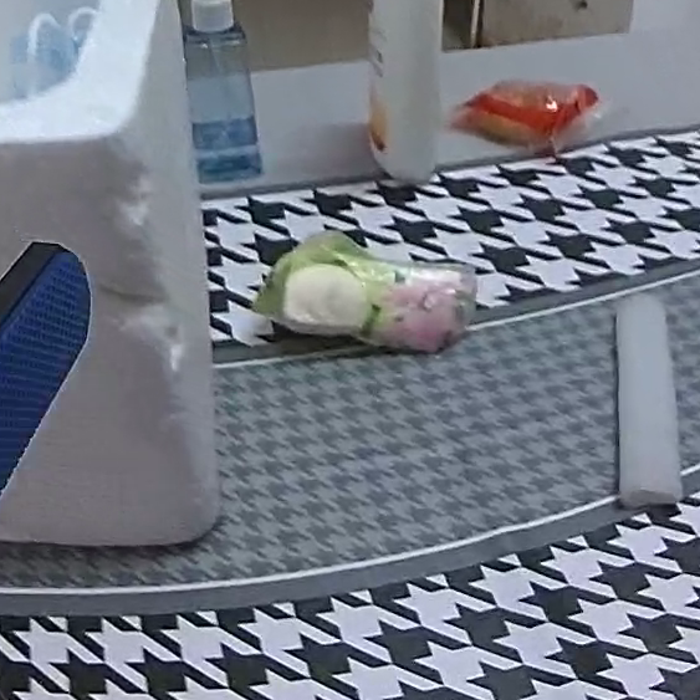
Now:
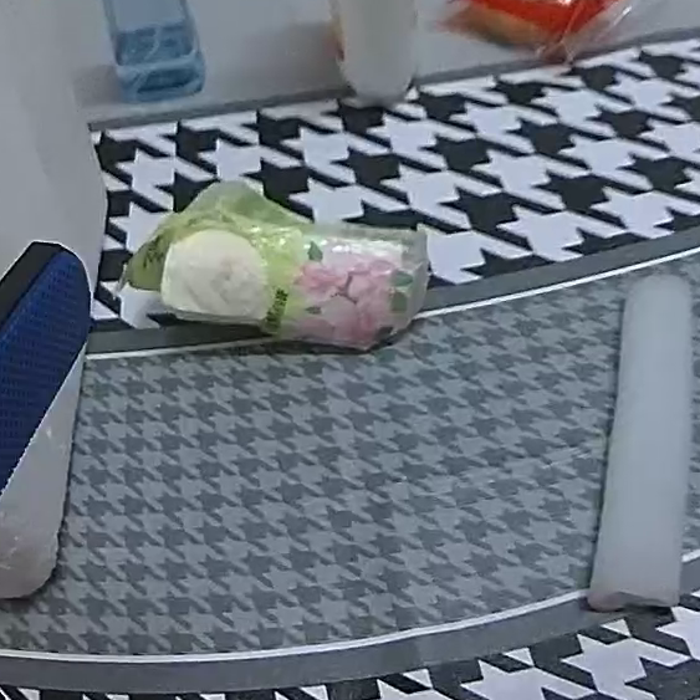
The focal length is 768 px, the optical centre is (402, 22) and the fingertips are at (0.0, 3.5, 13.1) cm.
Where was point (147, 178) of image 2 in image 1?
[232, 238]
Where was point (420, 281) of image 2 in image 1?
[471, 301]
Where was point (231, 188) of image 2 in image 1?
[322, 238]
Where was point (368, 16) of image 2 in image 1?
[408, 116]
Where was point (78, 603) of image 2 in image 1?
[239, 541]
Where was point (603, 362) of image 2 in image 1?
[605, 354]
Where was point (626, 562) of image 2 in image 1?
[643, 470]
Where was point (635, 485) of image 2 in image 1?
[640, 429]
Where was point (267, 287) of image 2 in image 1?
[365, 303]
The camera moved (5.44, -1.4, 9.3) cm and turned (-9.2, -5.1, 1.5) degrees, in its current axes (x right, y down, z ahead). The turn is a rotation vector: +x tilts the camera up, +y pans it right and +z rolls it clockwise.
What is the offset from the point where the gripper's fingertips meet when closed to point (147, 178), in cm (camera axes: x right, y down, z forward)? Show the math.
Match in image 1: (232, 238)
Lens distortion: significant, but it mostly cancels in the depth
Without the rotation = (232, 238) rotated by (9.2, 5.1, -1.5) degrees = (311, 111)
Shift in x = 311 − 147 = 164 px
Pixels from centre = 311 − 402 = -91 px
Depth = (focal length × move right − pixels from centre × move ahead) / shift = (768 × 5.44 − (-91) × 9.3) / 164 = (4177.92 − (-846.3)) / 164 = 5024.22 / 164 = 30.6 cm
Right of the camera ≈ -10.8 cm
Down from the camera ≈ 6.6 cm
Offset = (right, down, depth) − fingertips = (-10.8, 6.6, 30.6) − (0.0, 3.5, 13.1) = (-10.8, 3.1, 17.5) cm
Between the fingers? no
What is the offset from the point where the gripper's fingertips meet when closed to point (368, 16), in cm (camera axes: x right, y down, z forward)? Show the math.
Match in image 1: (408, 116)
Lens distortion: small
Without the rotation = (408, 116) rotated by (9.2, 5.1, -1.5) degrees = (477, -9)
Shift in x = 477 − 368 = 109 px
Pixels from centre = 477 − 402 = 75 px
Depth = (focal length × move right − pixels from centre × move ahead) / shift = (768 × 5.44 − 75 × 9.3) / 109 = (4177.92 − 697.5) / 109 = 3480.42 / 109 = 31.9 cm
Right of the camera = (x − centre x) × depth / focal length = (368 − 402) × 31.9 / 768 = -1.4 cm
Down from the camera = (y − centre y) × depth / focal length = (16 − 22) × 31.9 / 768 = -0.2 cm
Offset = (right, down, depth) − fingertips = (-1.4, -0.2, 31.9) − (0.0, 3.5, 13.1) = (-1.4, -3.7, 18.8) cm
Between the fingers? no
